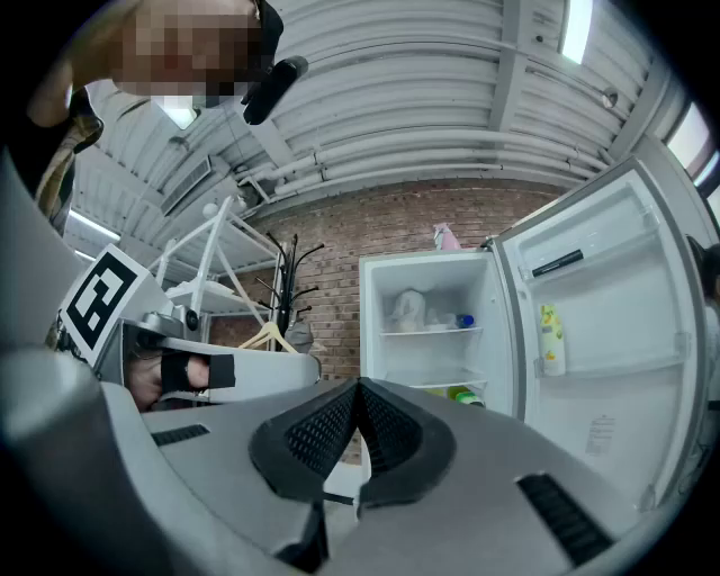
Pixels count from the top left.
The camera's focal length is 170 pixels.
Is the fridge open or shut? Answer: The fridge door is wide open.
Looking at this photo, what's the depth of the surface at (234, 178) (millimeters)? A rough figure will do. Say it as you would aloud. Answer: One thousand two hundred twenty-seven millimetres
Please tell me whether the green bottle at pixel (465, 394) or the surface at (237, 397) is farther from the camera. Answer: The green bottle at pixel (465, 394)
Along the viewing direction, how far away is the shelf at pixel (432, 332) (millimeters)? A rough figure will do. Say it as you would aloud. Answer: Six hundred thirty-nine millimetres
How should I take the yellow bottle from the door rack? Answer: Grip it gently around its body and lift it straight up until it clears the rack.
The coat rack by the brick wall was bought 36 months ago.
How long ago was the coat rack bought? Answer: 36 months ago
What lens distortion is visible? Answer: Strong fisheye curvature
